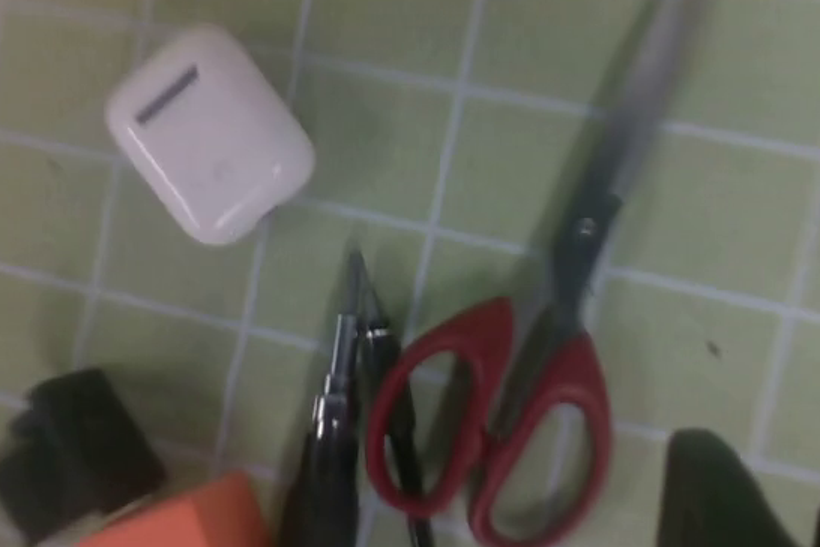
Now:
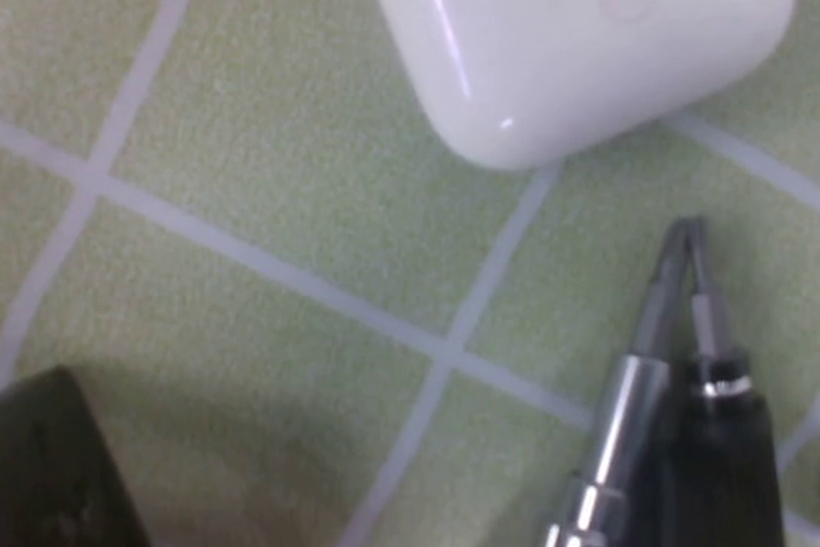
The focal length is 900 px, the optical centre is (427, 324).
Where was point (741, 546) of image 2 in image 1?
on the gripper
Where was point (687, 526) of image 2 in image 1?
on the gripper
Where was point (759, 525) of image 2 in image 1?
on the gripper
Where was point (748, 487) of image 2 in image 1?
on the gripper
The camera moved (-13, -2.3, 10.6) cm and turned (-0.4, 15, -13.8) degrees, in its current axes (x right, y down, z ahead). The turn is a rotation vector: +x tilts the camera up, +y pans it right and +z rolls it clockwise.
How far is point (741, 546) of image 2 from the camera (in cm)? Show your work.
Match in image 1: it moves with the camera, so can't triangulate
Depth ≈ 8.6 cm
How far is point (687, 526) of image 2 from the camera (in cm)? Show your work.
Match in image 1: it moves with the camera, so can't triangulate
Depth ≈ 9.0 cm
